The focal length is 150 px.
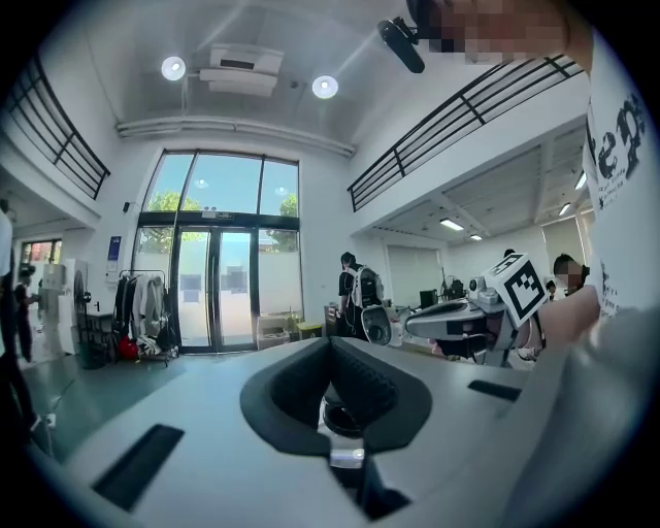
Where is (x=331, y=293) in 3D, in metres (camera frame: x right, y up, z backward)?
(0.034, -0.755, -3.802)

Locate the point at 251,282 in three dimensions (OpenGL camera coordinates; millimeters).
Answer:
(-1724, -418, -3174)

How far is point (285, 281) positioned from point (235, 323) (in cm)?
143.8

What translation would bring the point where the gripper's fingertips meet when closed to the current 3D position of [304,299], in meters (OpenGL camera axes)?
(-0.595, -0.794, -3.404)

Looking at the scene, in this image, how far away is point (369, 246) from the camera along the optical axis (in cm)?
456.6

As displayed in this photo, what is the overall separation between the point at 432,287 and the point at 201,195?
8465 millimetres

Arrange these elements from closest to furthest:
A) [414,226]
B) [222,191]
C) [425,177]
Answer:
1. [425,177]
2. [222,191]
3. [414,226]

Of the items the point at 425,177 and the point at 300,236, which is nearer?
the point at 425,177

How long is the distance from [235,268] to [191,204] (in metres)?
1.947

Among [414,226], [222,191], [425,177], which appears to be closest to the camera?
[425,177]

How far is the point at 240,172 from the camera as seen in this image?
3481mm

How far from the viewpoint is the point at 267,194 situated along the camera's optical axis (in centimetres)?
371.3

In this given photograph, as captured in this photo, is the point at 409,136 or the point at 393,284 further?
the point at 393,284

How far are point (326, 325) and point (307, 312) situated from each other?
2.134 ft

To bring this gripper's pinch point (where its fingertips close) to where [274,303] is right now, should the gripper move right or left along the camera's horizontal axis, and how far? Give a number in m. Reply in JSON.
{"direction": "left", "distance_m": 1.249}

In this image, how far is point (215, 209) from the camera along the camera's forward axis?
10.001 feet

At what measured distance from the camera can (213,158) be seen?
3.182 m

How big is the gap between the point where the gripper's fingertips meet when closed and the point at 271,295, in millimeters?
3542

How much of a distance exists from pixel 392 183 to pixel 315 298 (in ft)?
10.645

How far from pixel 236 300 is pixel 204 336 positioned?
3.504 feet

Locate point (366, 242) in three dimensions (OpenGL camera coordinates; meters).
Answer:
(1.086, 0.601, -4.548)

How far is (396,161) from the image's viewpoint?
9.812ft

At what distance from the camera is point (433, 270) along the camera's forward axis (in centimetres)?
613.7

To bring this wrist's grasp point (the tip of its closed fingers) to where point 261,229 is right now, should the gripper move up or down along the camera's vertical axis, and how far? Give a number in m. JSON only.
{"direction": "up", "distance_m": 0.848}

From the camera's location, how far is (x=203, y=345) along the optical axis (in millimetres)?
2517

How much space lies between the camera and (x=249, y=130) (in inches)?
120.23

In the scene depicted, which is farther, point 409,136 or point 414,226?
point 414,226
